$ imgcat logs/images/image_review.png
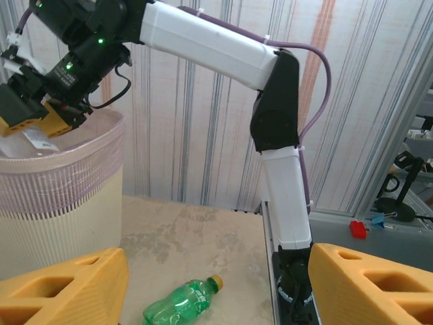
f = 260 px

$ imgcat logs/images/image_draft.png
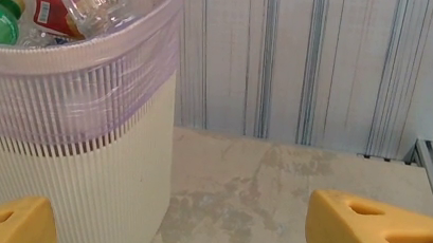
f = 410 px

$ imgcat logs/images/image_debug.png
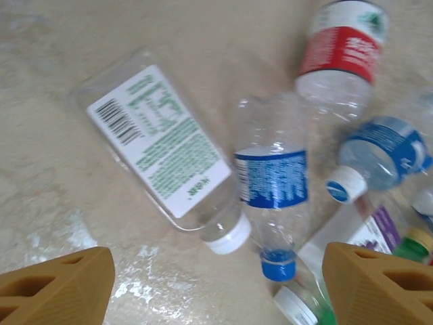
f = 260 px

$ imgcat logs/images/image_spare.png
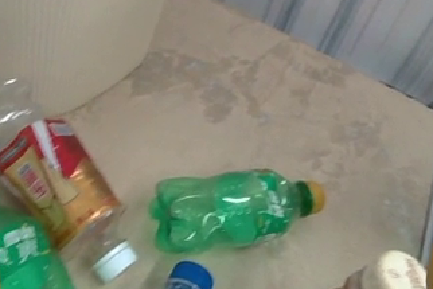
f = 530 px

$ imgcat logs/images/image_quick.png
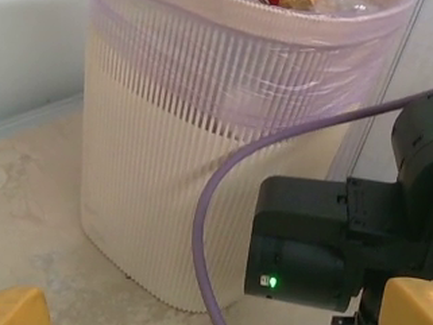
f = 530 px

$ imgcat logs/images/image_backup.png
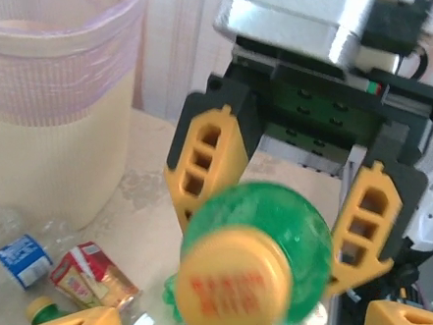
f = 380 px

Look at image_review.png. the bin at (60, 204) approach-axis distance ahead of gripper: 24.0 cm
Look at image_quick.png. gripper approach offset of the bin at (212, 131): 26.6 cm
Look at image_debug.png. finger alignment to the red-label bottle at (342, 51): 9.9 cm right; 5.9 cm up
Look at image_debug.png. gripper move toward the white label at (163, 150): 3.5 cm left; 0.1 cm up; 9.3 cm forward
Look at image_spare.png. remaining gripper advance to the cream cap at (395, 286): 11.8 cm
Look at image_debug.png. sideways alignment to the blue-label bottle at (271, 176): 4.1 cm right
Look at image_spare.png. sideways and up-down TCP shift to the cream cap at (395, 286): 9.5 cm right; 14.2 cm down
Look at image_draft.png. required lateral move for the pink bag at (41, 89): left
